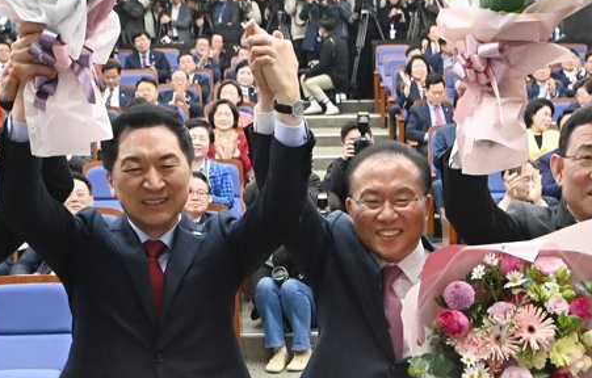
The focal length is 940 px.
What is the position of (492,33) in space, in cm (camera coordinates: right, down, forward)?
(37, -29, 177)

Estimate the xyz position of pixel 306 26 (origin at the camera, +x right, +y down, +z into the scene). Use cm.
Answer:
(14, -194, 1155)

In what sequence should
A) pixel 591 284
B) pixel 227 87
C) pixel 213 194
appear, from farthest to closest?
pixel 227 87, pixel 213 194, pixel 591 284

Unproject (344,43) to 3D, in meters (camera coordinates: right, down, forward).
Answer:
(0.60, -1.74, 11.53)

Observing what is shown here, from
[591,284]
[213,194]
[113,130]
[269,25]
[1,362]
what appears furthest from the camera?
[269,25]

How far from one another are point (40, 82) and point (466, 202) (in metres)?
0.84

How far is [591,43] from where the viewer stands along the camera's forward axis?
11.9 m

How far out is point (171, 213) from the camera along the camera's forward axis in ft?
6.25

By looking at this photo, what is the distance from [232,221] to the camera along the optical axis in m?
2.01

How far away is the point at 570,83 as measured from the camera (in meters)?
8.69

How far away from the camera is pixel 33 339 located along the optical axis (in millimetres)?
4007

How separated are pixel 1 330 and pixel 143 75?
5.25m

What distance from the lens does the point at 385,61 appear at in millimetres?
10613

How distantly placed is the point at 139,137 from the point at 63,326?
237 cm

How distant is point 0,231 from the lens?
1.92m

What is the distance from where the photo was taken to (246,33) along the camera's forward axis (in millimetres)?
1775

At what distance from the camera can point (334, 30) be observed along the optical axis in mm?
11464

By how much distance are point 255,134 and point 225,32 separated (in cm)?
1013

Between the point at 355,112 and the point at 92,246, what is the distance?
9376mm

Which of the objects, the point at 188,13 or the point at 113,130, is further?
the point at 188,13

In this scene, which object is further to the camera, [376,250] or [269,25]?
[269,25]

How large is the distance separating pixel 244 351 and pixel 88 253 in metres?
3.28

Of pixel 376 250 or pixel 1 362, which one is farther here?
pixel 1 362
